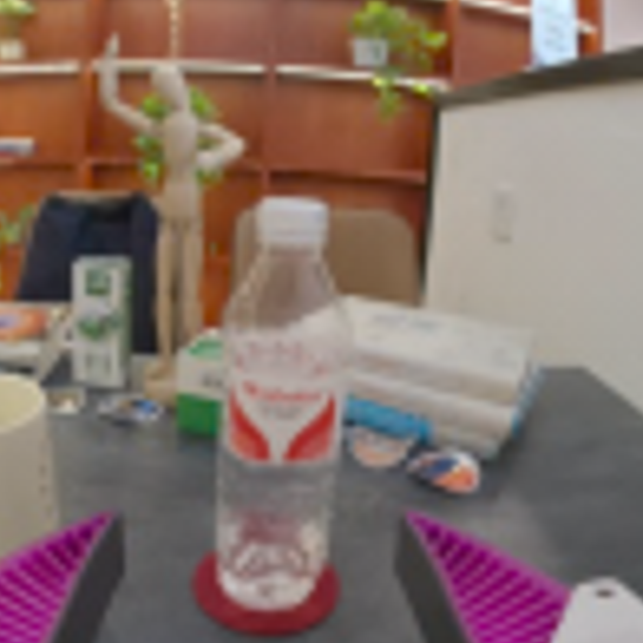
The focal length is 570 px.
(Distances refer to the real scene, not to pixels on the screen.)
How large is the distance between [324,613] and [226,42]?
2.458 metres

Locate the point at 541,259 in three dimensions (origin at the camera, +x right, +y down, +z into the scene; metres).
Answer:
(0.364, -0.098, 0.894)

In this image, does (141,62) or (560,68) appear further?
(141,62)

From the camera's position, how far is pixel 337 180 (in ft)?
8.360

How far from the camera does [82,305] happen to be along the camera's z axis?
538 millimetres

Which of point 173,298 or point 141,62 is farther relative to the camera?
point 141,62

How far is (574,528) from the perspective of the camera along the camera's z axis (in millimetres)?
394

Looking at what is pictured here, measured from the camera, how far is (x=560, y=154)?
815 mm

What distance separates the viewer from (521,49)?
2.457 metres

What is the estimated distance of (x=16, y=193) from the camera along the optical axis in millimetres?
2417

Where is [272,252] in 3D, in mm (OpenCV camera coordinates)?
(-22, -31, 258)

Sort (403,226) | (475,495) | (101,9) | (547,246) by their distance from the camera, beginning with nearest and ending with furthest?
(475,495) → (547,246) → (403,226) → (101,9)

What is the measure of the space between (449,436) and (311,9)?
91.95 inches

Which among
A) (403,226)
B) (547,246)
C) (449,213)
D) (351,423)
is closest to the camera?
(351,423)

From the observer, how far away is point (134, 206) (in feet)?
3.608

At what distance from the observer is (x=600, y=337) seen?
71.9 cm

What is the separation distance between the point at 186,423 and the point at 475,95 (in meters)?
0.952

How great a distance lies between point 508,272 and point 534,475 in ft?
2.037

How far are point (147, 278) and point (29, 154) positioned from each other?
5.565 ft

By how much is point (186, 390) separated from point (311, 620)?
0.249m

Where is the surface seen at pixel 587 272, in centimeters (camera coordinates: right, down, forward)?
(38.1, -6.5, 75.3)

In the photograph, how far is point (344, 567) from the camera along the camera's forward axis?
0.348 meters

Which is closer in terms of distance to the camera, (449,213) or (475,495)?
(475,495)
